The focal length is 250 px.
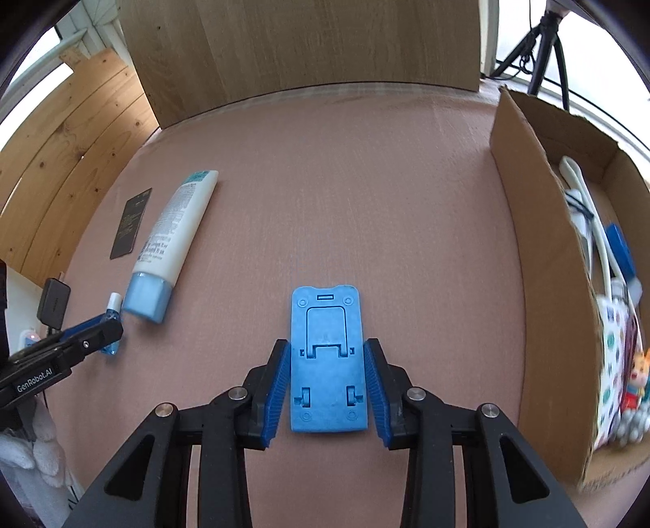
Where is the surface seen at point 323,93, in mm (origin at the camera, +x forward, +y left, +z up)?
(259, 4, 245)

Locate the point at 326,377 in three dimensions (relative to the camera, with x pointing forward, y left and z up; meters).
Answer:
(0.116, 0.000, -0.047)

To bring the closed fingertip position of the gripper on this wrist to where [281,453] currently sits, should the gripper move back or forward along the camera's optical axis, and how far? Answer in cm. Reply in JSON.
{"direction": "back", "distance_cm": 1.9}

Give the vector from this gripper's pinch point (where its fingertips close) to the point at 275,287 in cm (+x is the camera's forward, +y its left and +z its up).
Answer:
(2.3, 3.2, 3.2)

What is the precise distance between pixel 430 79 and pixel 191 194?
326 mm

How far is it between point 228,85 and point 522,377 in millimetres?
483

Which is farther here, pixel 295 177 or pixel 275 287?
pixel 295 177

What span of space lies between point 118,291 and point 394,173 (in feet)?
0.901

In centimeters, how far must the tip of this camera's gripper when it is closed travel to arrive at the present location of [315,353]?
1.0

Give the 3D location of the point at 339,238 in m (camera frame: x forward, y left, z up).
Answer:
(0.158, -0.009, 0.027)

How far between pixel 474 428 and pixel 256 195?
0.205 metres

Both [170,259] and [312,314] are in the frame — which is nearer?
[312,314]

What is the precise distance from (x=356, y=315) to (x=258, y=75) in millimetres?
370

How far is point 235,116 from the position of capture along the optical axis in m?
0.278

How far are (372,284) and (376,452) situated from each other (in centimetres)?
9.3

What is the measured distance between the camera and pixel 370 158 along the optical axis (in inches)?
7.29

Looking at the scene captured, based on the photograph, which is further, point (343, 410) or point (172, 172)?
point (172, 172)

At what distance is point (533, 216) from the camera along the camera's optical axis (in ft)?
0.341

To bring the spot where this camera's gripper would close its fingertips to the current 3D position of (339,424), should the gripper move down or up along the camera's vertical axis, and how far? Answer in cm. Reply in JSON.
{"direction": "down", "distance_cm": 3.1}

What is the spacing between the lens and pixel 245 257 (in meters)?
0.166

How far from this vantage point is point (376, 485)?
0.095 m

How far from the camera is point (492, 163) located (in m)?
0.163

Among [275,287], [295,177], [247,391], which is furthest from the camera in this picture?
[295,177]

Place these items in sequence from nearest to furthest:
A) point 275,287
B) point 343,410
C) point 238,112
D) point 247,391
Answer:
point 247,391
point 343,410
point 275,287
point 238,112

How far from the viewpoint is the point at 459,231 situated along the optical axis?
144 mm

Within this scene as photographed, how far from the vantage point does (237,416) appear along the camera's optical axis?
0.069 meters

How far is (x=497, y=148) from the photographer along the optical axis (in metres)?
0.150
